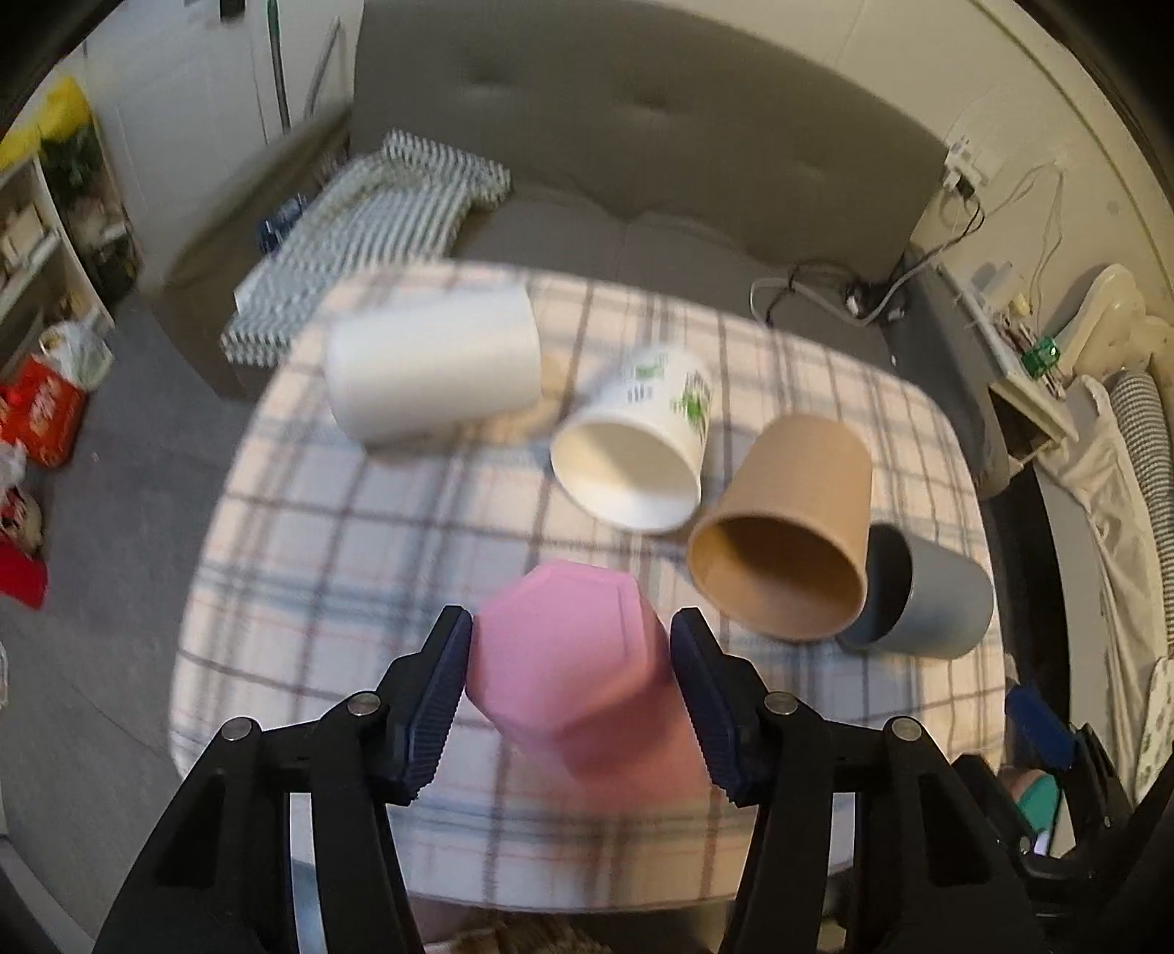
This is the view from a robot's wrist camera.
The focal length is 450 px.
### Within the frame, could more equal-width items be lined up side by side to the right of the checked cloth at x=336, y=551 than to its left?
Yes

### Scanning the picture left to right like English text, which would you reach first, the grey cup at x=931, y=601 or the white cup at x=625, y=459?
The white cup

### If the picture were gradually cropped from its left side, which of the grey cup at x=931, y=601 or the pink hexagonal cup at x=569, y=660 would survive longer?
The grey cup

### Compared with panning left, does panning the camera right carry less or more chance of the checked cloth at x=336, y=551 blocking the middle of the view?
Less

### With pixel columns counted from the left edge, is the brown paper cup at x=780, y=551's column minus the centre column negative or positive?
Positive

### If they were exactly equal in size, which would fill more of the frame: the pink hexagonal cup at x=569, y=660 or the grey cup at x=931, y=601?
The pink hexagonal cup

